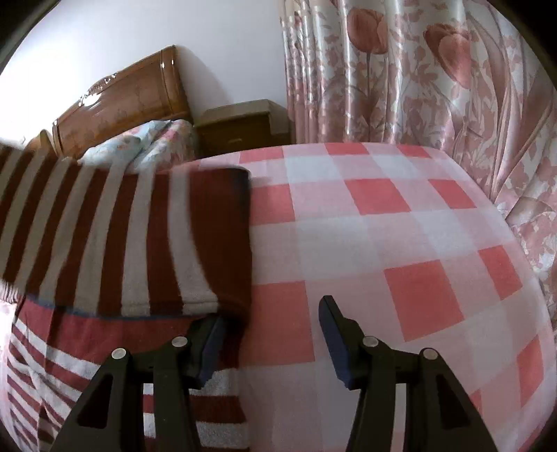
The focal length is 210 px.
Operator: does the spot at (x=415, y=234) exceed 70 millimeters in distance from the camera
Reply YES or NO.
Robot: YES.
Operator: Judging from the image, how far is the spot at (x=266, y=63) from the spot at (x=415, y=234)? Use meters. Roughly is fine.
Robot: 1.55 meters.
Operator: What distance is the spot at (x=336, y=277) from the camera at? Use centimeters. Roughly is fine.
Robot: 14 centimeters.
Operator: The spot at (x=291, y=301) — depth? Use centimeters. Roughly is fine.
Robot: 13 centimeters.
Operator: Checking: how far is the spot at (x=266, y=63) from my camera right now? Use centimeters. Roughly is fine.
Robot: 109 centimeters.
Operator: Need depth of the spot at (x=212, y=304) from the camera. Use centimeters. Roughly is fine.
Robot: 11 centimeters.
